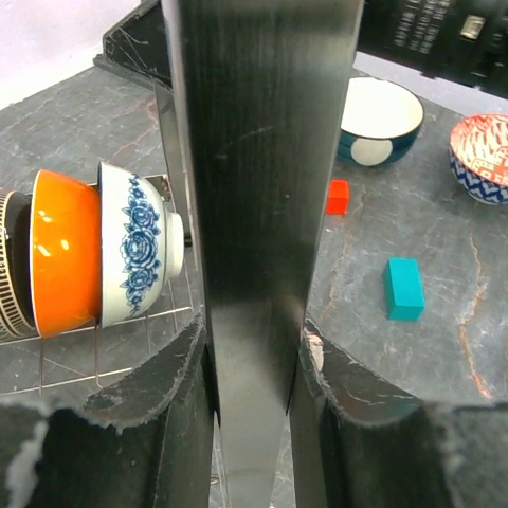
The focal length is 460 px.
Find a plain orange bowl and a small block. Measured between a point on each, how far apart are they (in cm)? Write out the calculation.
Plain orange bowl: pixel (66, 253), depth ~ 27.0 cm
Small block: pixel (402, 288), depth ~ 38.6 cm
Gap across the image ~ 23.7 cm
Depth gap = 38.6 - 27.0 = 11.6 cm
Total distance = sqrt(gap across the image**2 + depth gap**2) = sqrt(23.7**2 + 11.6**2) = 26.4 cm
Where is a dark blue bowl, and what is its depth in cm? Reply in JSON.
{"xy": [378, 119], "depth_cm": 50.2}
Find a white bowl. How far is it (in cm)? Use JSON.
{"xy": [137, 241], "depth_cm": 28.6}
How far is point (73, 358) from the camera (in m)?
0.370
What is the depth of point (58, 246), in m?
0.268
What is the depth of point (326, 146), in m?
0.064
